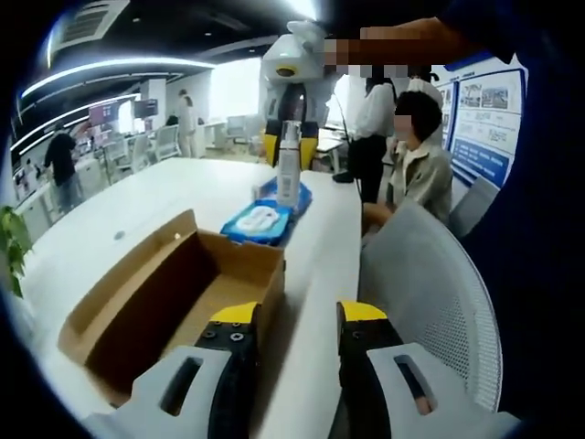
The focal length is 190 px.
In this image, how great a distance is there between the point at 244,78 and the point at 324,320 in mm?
5536

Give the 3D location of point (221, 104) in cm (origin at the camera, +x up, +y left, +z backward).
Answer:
(305.7, 210.8, -425.1)

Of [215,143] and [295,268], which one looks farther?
[215,143]

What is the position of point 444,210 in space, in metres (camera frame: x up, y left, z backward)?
(0.036, -0.707, -0.749)

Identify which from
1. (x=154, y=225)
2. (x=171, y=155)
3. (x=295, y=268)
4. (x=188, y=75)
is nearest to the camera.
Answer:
(x=295, y=268)

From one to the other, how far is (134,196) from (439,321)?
934 mm

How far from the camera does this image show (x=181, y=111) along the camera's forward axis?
2533 mm

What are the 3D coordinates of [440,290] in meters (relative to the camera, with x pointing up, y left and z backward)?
(-0.094, -0.183, -0.189)

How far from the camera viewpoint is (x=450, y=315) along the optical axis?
0.499 ft

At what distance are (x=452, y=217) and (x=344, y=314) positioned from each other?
1.168 meters

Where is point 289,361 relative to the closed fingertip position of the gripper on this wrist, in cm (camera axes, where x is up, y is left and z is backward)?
(-13.7, 1.1, -7.7)

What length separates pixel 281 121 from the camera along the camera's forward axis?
245mm

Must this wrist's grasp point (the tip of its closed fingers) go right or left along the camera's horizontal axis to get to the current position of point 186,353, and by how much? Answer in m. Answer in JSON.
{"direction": "left", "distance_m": 0.039}

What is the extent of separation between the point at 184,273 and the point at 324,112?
311 millimetres

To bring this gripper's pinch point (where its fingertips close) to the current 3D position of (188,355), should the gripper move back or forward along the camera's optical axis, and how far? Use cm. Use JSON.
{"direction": "back", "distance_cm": 7.6}

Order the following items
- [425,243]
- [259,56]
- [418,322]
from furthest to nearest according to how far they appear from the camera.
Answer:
[259,56]
[425,243]
[418,322]

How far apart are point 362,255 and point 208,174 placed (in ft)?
2.311

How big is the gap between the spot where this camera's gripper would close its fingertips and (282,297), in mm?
189

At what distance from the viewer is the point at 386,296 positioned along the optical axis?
0.279m

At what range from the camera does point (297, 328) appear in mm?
247

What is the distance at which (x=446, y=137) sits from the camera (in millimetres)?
1767

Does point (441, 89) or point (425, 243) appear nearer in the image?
point (425, 243)

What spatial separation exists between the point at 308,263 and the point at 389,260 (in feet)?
0.507

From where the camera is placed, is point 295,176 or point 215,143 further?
point 215,143

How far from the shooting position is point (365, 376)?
0.044 meters

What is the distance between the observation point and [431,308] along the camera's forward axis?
7.31 inches

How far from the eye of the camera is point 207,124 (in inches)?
145.39
